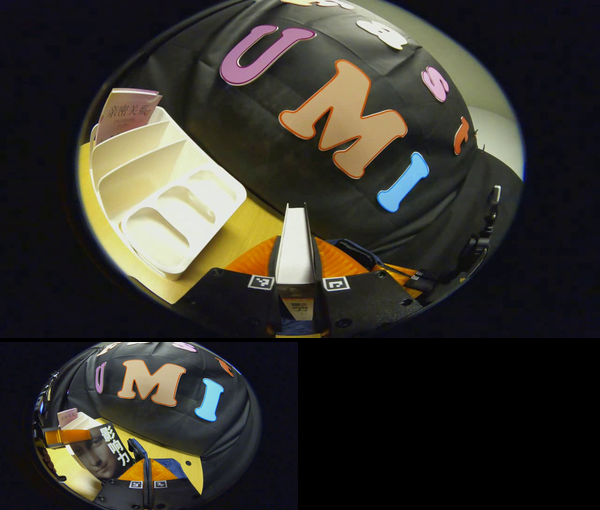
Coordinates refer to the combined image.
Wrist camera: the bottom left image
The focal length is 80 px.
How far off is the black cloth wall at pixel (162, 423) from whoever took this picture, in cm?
48.0 centimeters.
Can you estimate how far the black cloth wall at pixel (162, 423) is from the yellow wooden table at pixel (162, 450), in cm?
23.5 centimeters.
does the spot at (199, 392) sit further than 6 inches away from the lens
Yes.
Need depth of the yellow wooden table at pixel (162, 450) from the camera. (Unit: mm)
537 millimeters.
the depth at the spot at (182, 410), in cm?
39.3 centimeters.
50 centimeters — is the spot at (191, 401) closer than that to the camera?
Yes.
